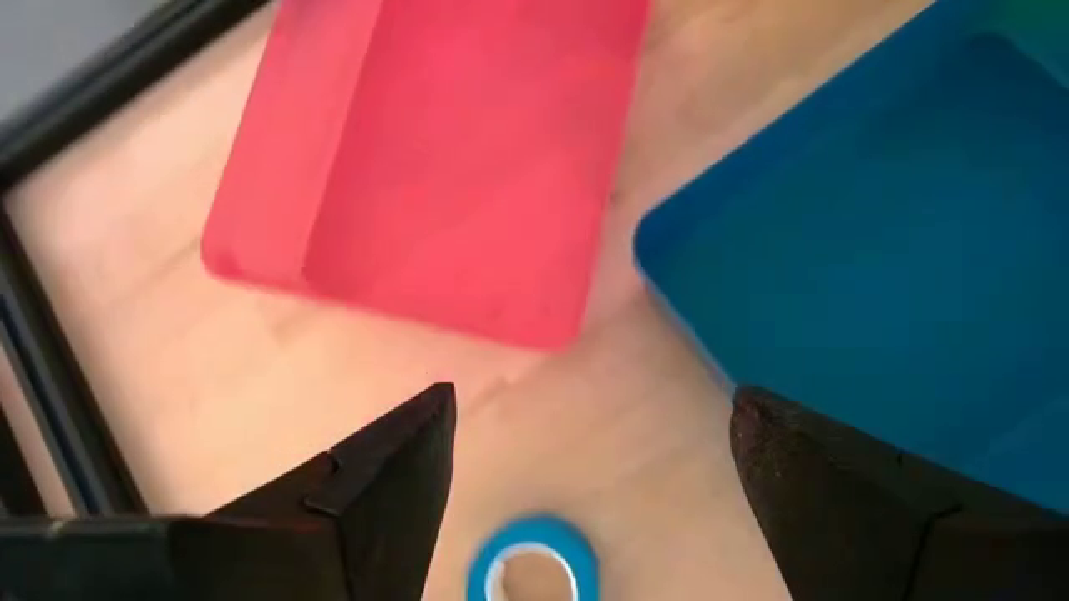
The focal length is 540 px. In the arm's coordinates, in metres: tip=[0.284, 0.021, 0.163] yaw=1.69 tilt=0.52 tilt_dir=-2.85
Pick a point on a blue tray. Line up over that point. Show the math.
Blue tray: pixel (856, 256)
Going straight down, the gripper lands at: (592, 397)
Gap right in the picture ≈ 0.134 m
Gap up in the picture ≈ 0.071 m
Picture right, in the arm's axes = (cos(yaw), sin(yaw)) = (cos(1.69), sin(1.69)) = (-0.119, 0.993)
Picture up, in the arm's axes = (-sin(yaw), cos(yaw)) = (-0.993, -0.119)
Move = gap right · picture right + gap up · picture up = 0.134 · (-0.119, 0.993) + 0.071 · (-0.993, -0.119) = (-0.086, 0.125) m
New position = tip + move = (0.284, 0.021) + (-0.086, 0.125) = (0.198, 0.146) m
Length of the move = √((-0.086)² + 0.125²) = 0.152 m
Lined up before moving (within 0.02 m)? 0.152 ≥ 0.02, so no
